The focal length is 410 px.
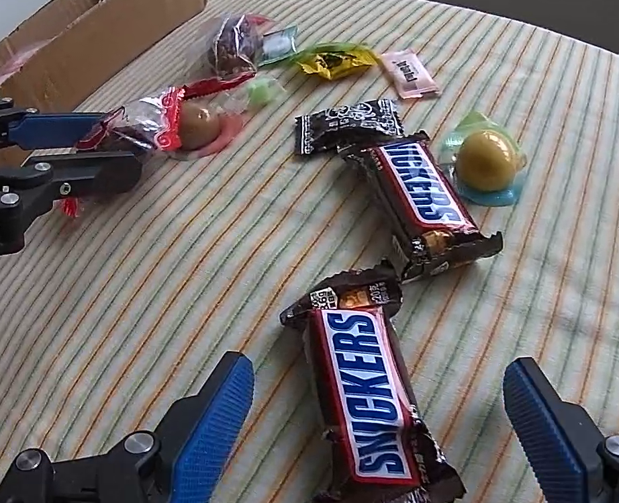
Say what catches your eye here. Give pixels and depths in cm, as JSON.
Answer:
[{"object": "yellow ball candy", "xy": [486, 162], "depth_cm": 15.3}]

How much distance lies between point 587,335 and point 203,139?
0.646ft

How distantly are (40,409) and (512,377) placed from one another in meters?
0.18

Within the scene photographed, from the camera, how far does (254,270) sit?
160mm

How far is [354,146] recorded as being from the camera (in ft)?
0.61

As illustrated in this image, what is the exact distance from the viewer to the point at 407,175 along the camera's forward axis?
14.9 cm

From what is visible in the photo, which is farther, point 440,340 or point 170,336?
point 170,336

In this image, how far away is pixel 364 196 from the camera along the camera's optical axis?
17.2cm

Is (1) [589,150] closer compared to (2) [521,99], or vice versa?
(1) [589,150]

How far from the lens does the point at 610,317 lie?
0.394 feet

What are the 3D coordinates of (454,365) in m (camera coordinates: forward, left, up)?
(0.125, -0.046, -0.037)

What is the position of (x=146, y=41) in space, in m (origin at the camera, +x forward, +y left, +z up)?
(0.293, 0.141, 0.170)

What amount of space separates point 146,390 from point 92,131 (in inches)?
5.19

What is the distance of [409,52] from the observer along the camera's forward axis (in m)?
0.22

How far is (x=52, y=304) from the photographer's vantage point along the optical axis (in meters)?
0.17

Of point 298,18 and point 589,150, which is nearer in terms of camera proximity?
point 589,150

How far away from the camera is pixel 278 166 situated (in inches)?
7.49

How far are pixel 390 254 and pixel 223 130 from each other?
0.373ft
